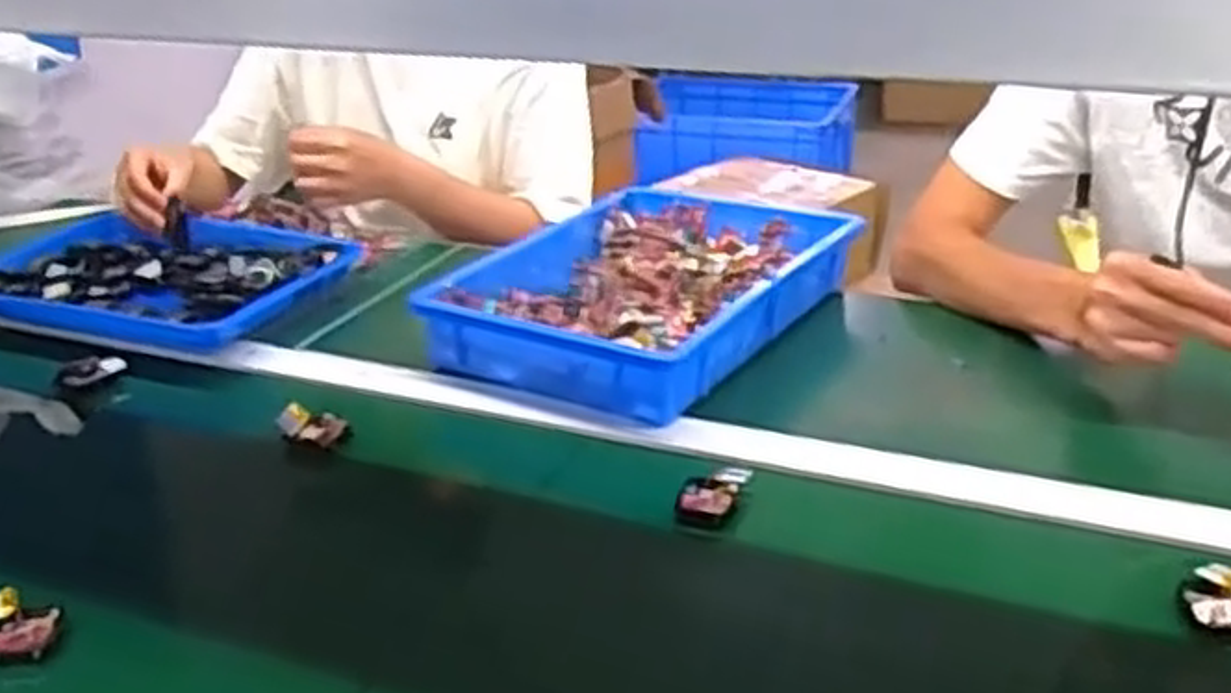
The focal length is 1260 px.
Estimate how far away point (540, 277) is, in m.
1.022
